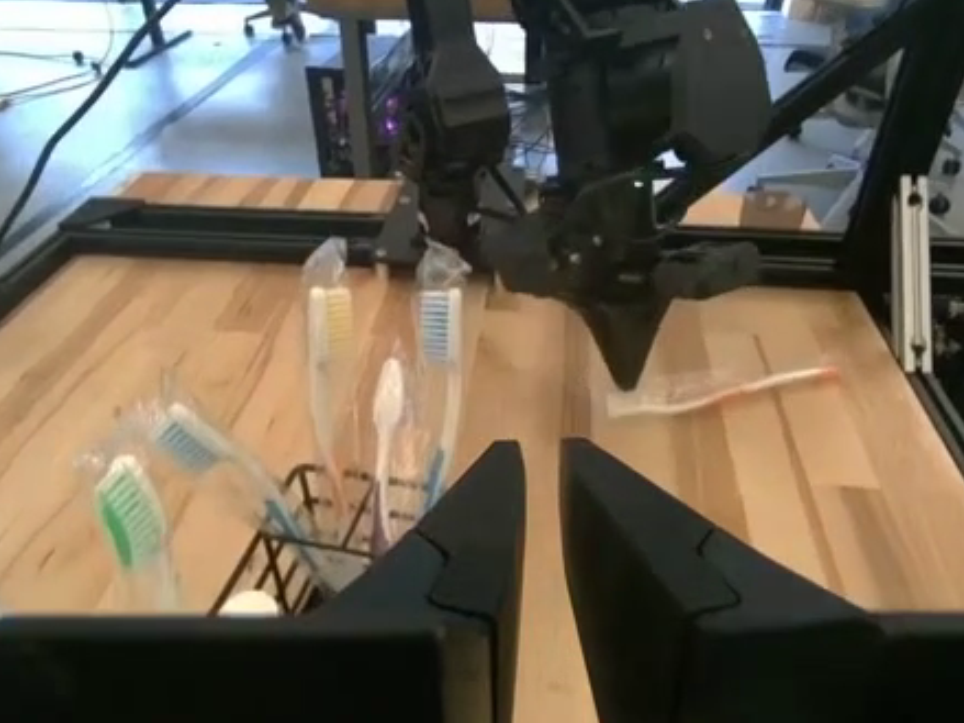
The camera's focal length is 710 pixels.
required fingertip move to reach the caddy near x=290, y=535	Left 3 in, then down 5 in, then forward 6 in
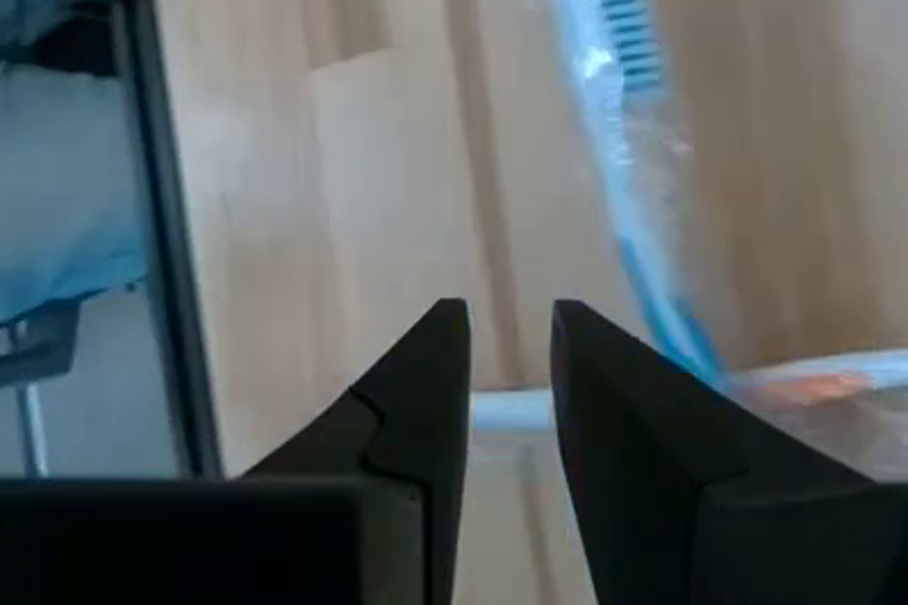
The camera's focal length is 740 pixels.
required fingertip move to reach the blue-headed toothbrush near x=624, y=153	Right 1 in, then up 0 in, then forward 2 in
